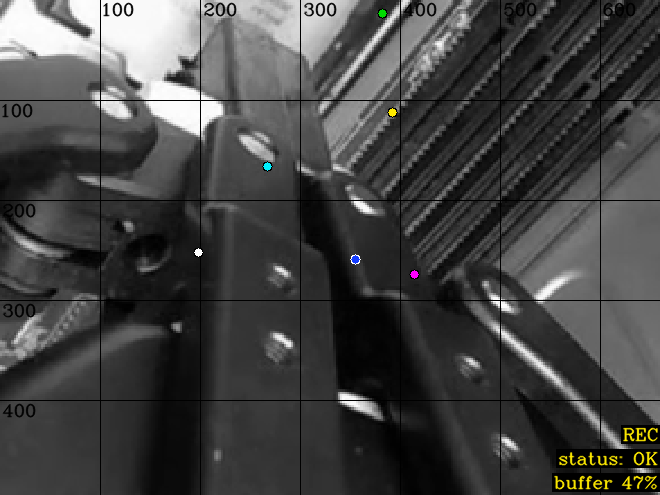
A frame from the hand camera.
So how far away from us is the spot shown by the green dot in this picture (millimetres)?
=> 172 mm
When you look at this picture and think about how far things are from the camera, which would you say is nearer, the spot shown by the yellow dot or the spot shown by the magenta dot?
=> the spot shown by the magenta dot
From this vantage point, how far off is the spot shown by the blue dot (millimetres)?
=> 114 mm
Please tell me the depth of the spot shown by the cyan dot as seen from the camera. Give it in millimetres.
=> 122 mm
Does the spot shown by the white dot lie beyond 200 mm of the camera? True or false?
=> false
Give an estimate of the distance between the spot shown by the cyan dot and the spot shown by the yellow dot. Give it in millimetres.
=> 71 mm
